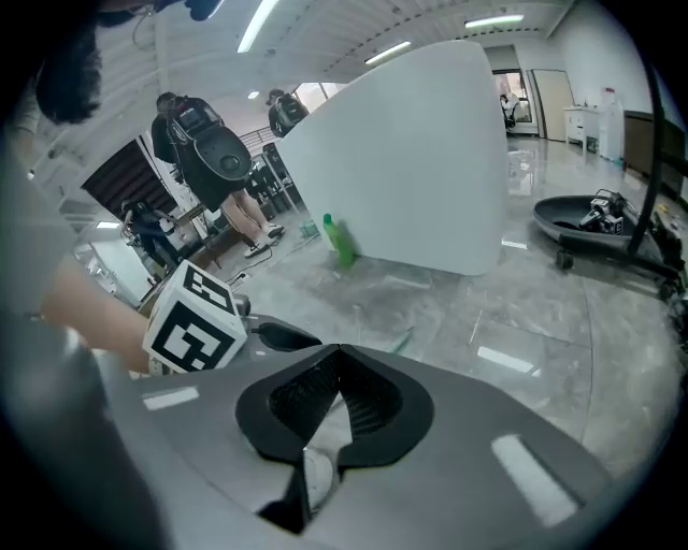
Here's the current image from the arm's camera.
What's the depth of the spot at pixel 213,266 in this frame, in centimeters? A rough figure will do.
189 cm
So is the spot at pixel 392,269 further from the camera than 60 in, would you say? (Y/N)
N
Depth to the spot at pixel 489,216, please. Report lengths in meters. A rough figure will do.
0.29 m
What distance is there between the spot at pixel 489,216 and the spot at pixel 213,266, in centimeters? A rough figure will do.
266 cm
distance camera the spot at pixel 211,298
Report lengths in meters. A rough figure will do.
0.13 m
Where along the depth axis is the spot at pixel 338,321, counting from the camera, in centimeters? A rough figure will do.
50 cm
